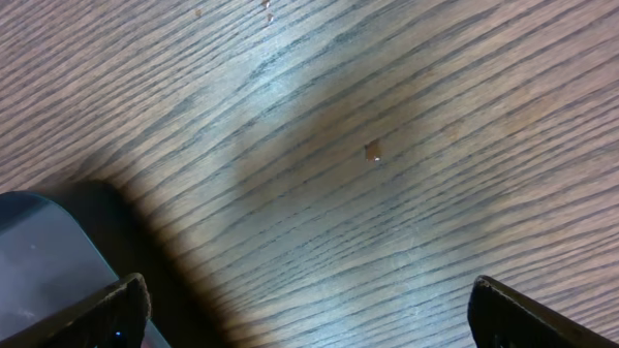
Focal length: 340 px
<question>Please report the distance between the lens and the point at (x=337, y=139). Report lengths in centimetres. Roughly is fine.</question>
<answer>Approx. 17 centimetres.</answer>
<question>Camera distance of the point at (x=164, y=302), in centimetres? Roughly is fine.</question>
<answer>Approx. 17 centimetres.</answer>
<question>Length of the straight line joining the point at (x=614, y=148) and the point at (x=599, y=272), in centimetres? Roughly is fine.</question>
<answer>Approx. 7 centimetres.</answer>
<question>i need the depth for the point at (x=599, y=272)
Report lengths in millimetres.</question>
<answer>Approx. 185 millimetres.</answer>
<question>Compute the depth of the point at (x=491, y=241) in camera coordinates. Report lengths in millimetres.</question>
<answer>Approx. 182 millimetres.</answer>
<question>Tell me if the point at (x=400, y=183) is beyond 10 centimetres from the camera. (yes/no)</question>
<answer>Yes.</answer>
